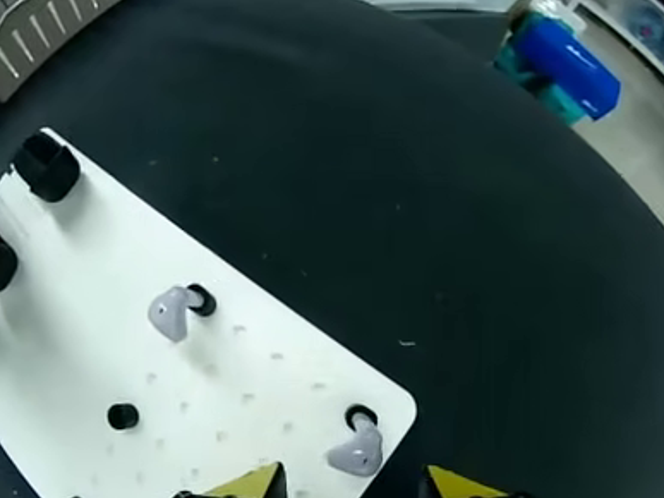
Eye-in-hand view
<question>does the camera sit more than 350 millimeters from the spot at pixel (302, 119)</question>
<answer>No.</answer>
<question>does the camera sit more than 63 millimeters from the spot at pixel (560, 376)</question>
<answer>Yes.</answer>
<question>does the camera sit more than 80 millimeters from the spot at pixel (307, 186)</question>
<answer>Yes.</answer>
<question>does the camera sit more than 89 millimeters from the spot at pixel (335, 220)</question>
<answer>Yes.</answer>
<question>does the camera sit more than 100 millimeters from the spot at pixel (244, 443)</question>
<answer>Yes.</answer>
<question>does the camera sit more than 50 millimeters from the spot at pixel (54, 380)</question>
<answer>Yes.</answer>
